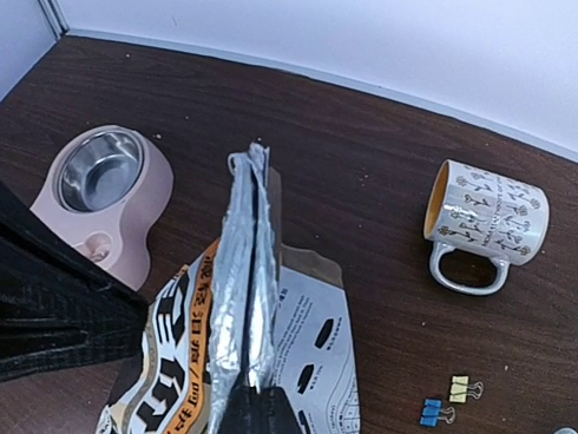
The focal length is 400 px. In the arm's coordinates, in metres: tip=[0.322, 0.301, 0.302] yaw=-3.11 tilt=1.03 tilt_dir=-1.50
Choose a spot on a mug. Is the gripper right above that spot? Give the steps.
Mug: at (490, 215)
Spot straight below the gripper: (283, 425)
Offset right in the image ≈ 0.209 m
Offset up in the image ≈ 0.163 m
Image right, in the arm's axes = (cos(yaw), sin(yaw)) = (cos(-3.11), sin(-3.11)) = (-1.000, -0.032)
Image up, in the arm's axes = (-sin(yaw), cos(yaw)) = (0.032, -1.000)
Move = offset right * image right + offset up * image up = 0.209 * (-1.000, -0.032) + 0.163 * (0.032, -1.000) = (-0.204, -0.170) m
New position = tip + move = (0.322, 0.301) + (-0.204, -0.170) = (0.118, 0.131) m
Distance to move = sqrt((-0.204)^2 + (-0.170)^2) = 0.266 m
Lined up (within 0.02 m)? 0.266 >= 0.02, so no
